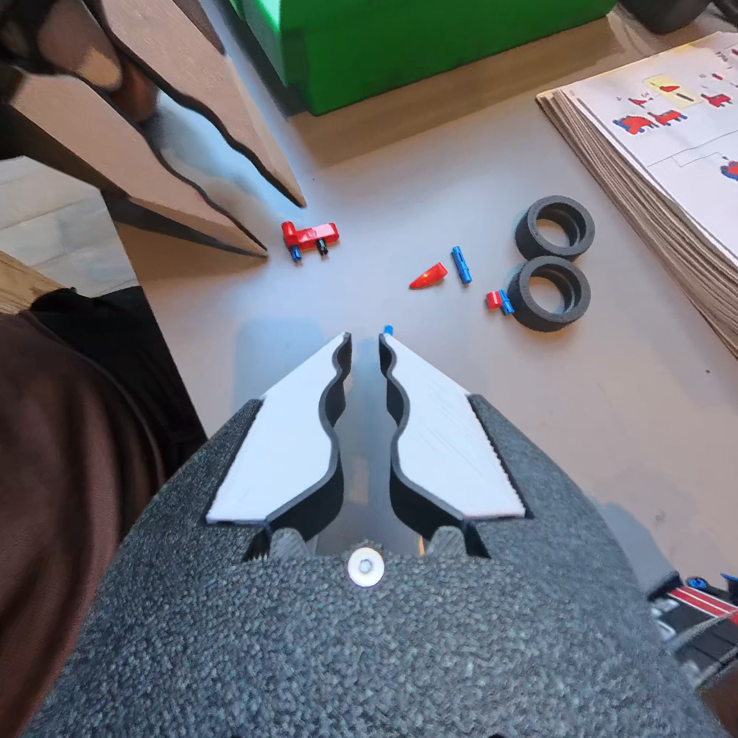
**Question:** Assess if the red curved slope seen at (429,275) is at a larger distance from the camera than point (54,176). (Y/N)
**Answer:** N

**Question:** Assess if the part-built model seen at (698,615) is at a larger distance from the camera than point (720,246). (Y/N)
**Answer:** N

**Question:** Assess if point (643,407) is at a larger distance from the camera than point (147,404). (Y/N)
**Answer:** N

**Question:** Assess if point (532,583) is at a larger distance from the camera than point (454,248). (Y/N)
**Answer:** N

**Question:** Estimate the camera's range to point (549,369). Round it.
**Answer:** 7 inches

